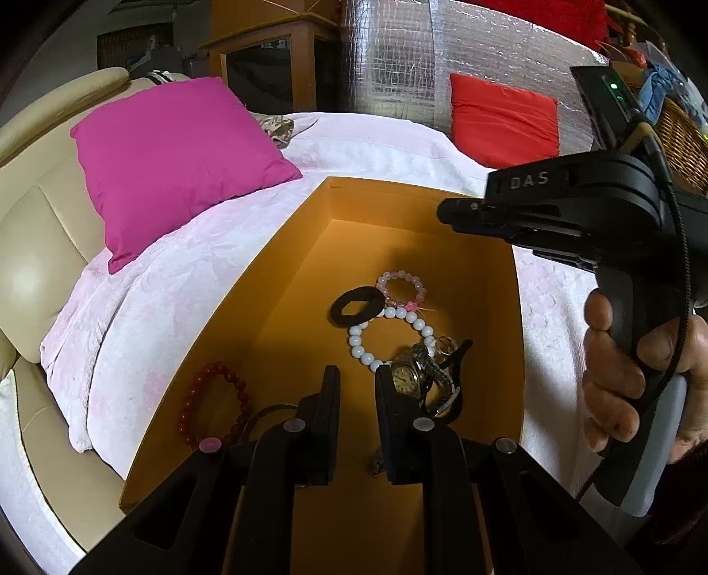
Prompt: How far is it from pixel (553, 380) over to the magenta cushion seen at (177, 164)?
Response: 56.8 centimetres.

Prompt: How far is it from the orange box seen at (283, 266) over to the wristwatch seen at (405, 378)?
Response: 14.8 centimetres.

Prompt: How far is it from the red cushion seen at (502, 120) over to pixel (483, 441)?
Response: 92.1 centimetres.

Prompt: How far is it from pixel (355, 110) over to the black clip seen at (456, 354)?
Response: 105.5 centimetres.

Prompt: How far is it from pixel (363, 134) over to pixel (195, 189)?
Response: 39.1 centimetres.

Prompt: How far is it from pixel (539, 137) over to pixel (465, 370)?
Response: 89.1 centimetres.

